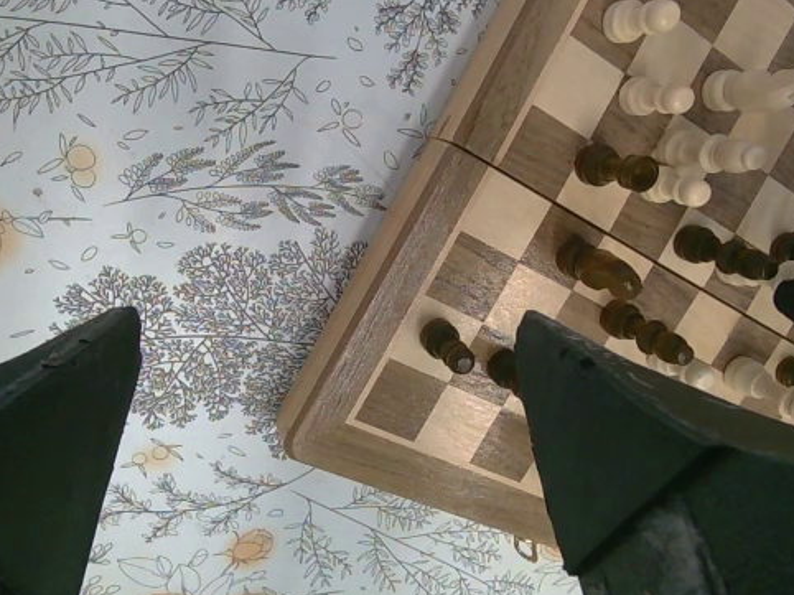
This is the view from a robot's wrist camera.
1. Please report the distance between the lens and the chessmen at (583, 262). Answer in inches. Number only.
10.2
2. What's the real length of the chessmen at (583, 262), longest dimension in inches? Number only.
1.5
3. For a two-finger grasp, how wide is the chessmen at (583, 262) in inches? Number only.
0.6
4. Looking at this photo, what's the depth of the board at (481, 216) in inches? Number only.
10.1
